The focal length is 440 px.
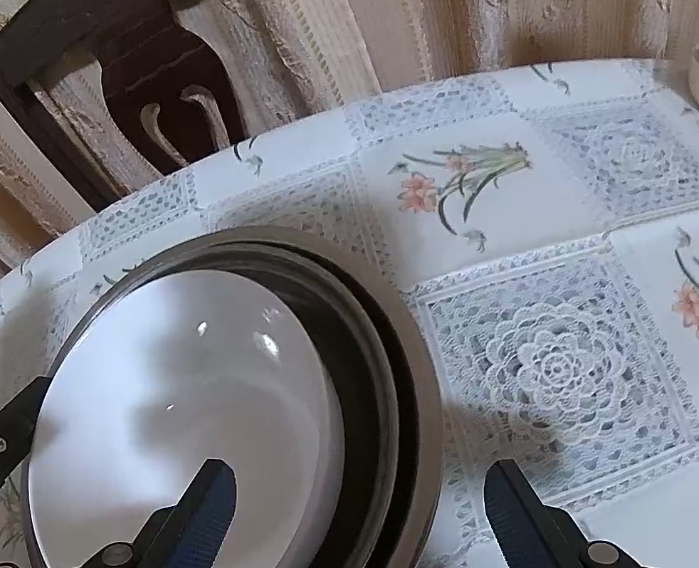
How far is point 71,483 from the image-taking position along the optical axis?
0.124 m

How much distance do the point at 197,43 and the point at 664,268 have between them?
50.4 cm

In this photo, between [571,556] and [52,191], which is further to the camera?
[52,191]

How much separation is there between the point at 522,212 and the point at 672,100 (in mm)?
168

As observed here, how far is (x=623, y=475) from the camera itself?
119 mm

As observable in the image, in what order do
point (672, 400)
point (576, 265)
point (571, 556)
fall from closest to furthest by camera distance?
point (571, 556) → point (672, 400) → point (576, 265)

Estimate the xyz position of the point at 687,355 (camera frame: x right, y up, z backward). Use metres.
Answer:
(0.135, -0.023, -0.135)

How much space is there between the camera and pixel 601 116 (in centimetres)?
22.4

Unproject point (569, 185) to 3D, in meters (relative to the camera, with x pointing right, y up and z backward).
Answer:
(0.110, 0.053, -0.200)

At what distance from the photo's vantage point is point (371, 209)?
221mm

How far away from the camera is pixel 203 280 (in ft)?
0.463

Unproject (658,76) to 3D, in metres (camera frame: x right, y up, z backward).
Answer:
(0.218, 0.162, -0.235)

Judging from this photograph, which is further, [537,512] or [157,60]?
[157,60]

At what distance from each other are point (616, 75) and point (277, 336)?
28.6 cm

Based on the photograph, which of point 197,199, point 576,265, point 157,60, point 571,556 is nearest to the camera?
point 571,556

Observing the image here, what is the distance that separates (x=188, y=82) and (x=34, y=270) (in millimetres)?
308

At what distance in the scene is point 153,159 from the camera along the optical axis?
54.9 centimetres

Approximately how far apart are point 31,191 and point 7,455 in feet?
2.018

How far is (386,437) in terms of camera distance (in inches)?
4.17

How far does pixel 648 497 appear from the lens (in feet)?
0.367

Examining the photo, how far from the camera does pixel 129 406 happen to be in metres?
0.147

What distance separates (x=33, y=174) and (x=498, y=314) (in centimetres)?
66.7

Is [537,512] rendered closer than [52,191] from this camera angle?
Yes
